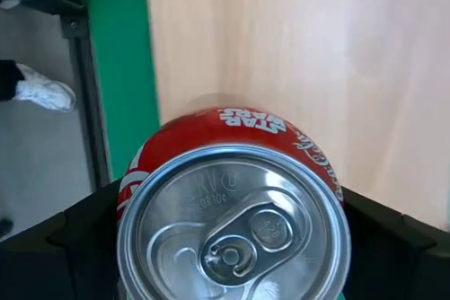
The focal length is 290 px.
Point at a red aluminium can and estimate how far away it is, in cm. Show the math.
Position in the image: (233, 212)
Endpoints: (118, 203), (342, 203)
Size in the image = 342 - 118 = 224 px
True size ≈ 5.8 cm
Depth = focal length * true size / size in the image = 290 * 5.8 / 224 = 7.5 cm
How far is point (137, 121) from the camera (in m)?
0.25
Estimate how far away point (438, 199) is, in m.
0.19
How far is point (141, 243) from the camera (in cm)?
7.1
